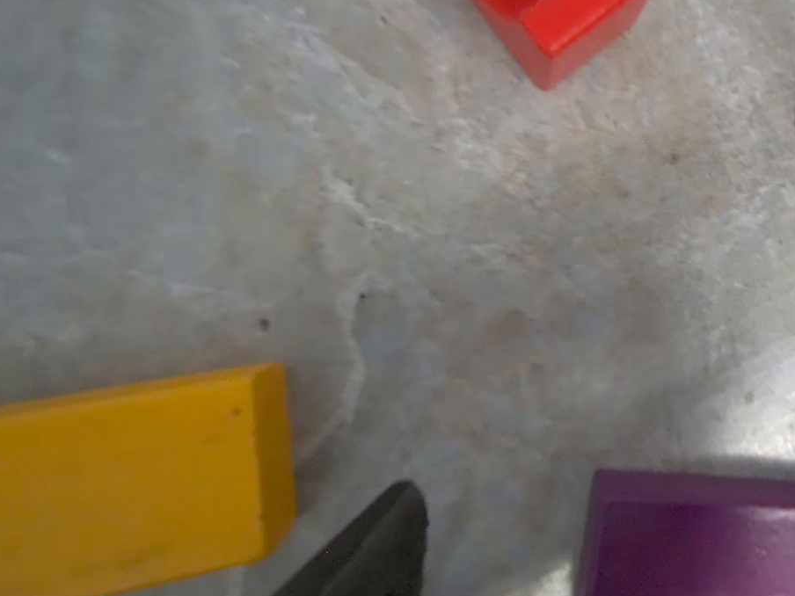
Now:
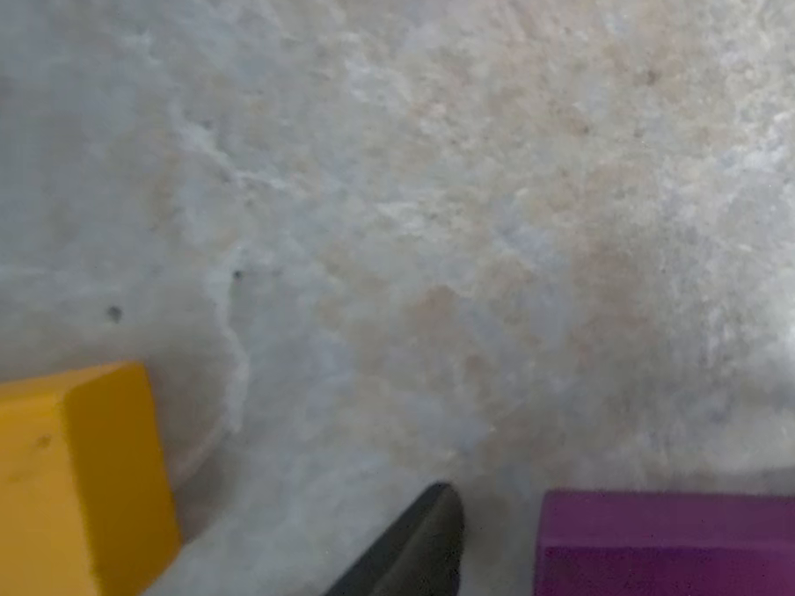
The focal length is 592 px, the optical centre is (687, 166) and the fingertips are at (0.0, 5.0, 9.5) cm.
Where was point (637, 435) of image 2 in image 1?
[657, 429]
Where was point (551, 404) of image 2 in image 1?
[593, 403]
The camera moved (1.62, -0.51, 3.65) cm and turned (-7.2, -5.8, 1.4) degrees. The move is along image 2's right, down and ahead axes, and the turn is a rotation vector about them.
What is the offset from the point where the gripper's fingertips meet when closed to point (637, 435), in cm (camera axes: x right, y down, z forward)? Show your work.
Match in image 1: (657, 429)
Lens distortion: small
With the camera's turn undone = (657, 429) rotated by (7.2, 5.8, -1.4) degrees = (722, 344)
Disparity in y = 344 - 435 = -91 px
Pixels from centre = 344 - 166 = 178 px
Depth = (focal length * move down - pixels from centre * move ahead) / disparity = (592 * (-0.51) - 178 * 3.65) / (-91) = (-301.92 - 649.7) / (-91) = -951.62 / (-91) = 10.5 cm
Right of the camera ~ -0.9 cm
Down from the camera ~ 4.5 cm
From the fingertips = (right, down, depth) - fingertips = (-0.9, 4.5, 10.5) - (0.0, 5.0, 9.5) = (-0.9, -0.5, 1.0) cm
Between the fingers? maybe
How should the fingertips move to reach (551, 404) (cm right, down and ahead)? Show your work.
Match in image 1: (593, 403)
Lens distortion: small
With the camera's turn undone = (593, 403) rotated by (7.2, 5.8, -1.4) degrees = (661, 320)
Disparity in x = 661 - 551 = 110 px
Pixels from centre = 661 - 687 = -26 px
Depth = (focal length * move right - pixels from centre * move ahead) / disparity = (592 * 1.62 - (-26) * 3.65) / 110 = (959.04 - (-94.9)) / 110 = 1053.94 / 110 = 9.6 cm
Right of the camera ~ -2.2 cm
Down from the camera ~ 3.6 cm
From the fingertips = (right, down, depth) - fingertips = (-2.2, 3.6, 9.6) - (0.0, 5.0, 9.5) = (-2.2, -1.4, 0.1) cm
Between the fingers? maybe
